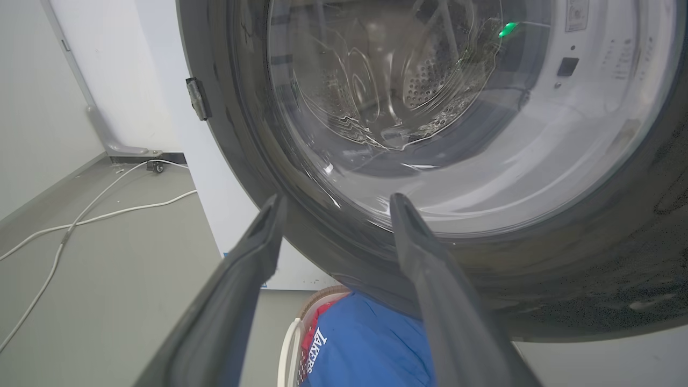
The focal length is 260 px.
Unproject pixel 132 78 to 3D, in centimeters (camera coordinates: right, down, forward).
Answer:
(-72.7, -36.8, 87.9)

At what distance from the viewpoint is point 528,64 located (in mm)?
318

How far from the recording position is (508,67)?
0.324m

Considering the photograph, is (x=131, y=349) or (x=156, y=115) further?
(x=156, y=115)

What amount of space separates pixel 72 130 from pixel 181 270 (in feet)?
2.321

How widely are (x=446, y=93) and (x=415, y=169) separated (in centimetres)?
11.6

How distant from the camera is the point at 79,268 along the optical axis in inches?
25.61

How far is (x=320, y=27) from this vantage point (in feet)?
1.038

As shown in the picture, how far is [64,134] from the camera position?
84.4 cm

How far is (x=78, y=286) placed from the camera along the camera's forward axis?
60.5 cm

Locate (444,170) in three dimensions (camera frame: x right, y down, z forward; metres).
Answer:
(0.156, -0.022, 0.405)

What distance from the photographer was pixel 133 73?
2.850 feet

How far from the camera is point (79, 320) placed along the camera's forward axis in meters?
0.536

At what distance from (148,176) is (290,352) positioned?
0.980 meters

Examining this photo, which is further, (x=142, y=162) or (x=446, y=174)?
(x=142, y=162)

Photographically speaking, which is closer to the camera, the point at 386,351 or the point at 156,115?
the point at 386,351

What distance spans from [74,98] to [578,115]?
1374 mm

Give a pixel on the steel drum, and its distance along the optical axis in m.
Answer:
[430, 80], 0.358 m
